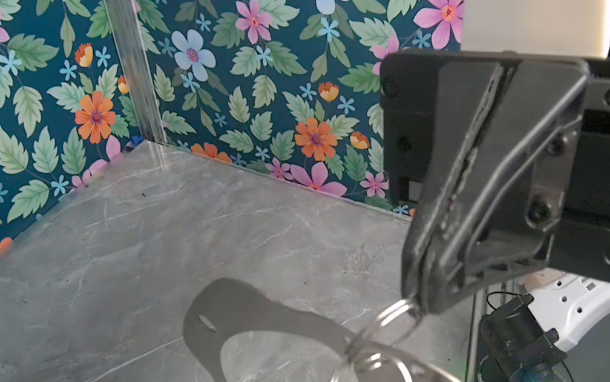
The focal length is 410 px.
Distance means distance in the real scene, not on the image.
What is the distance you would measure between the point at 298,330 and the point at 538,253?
493 mm

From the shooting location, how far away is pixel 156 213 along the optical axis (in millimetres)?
751

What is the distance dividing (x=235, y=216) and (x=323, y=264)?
184 millimetres

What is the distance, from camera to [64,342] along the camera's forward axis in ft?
1.881

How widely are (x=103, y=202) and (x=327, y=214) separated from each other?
1.278 ft

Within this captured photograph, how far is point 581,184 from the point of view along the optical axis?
124 millimetres

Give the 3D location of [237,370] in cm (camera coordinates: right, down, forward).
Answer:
(-8.6, 22.2, 53.8)

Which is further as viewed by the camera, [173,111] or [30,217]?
[173,111]

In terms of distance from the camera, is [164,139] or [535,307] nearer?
[535,307]

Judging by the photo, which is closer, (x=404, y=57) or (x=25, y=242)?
(x=404, y=57)

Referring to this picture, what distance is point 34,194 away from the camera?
0.747m

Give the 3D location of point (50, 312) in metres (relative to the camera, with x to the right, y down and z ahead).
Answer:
(-0.344, 0.160, 0.607)

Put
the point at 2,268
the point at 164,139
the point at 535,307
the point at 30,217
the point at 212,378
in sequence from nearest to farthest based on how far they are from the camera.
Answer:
the point at 535,307, the point at 212,378, the point at 2,268, the point at 30,217, the point at 164,139

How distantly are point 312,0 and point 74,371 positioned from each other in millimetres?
588

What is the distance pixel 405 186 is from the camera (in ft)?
0.572

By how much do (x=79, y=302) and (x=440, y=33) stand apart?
639 millimetres

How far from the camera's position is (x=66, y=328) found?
1.927 ft

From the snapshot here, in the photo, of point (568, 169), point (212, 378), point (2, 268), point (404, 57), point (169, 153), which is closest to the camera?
point (568, 169)

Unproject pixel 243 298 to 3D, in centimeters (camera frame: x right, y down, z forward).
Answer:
(-8.8, 15.2, 62.1)

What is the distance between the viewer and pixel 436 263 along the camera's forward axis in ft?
0.278

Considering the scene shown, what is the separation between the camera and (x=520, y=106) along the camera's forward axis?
4.15 inches

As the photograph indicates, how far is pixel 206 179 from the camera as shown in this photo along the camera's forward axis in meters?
0.819

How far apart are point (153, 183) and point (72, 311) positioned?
0.871ft
